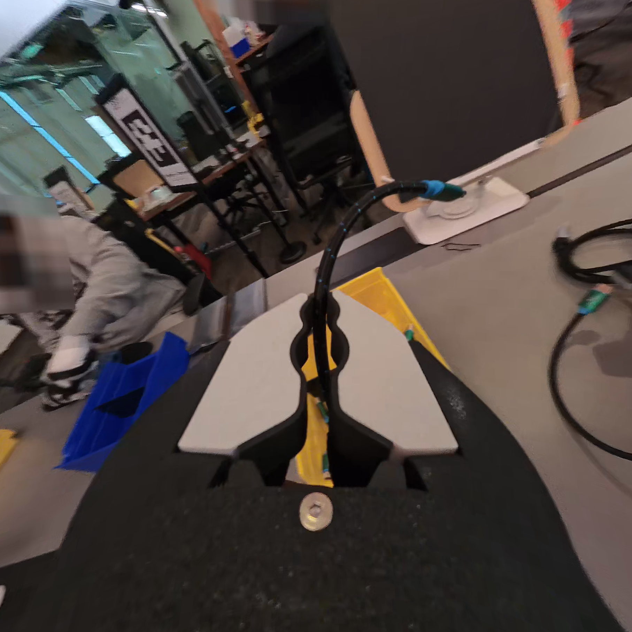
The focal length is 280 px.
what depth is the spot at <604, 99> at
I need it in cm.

170.7

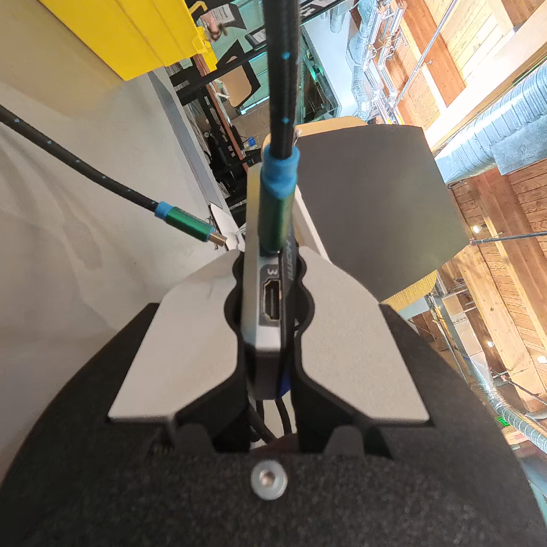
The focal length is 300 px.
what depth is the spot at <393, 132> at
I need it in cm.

58.4

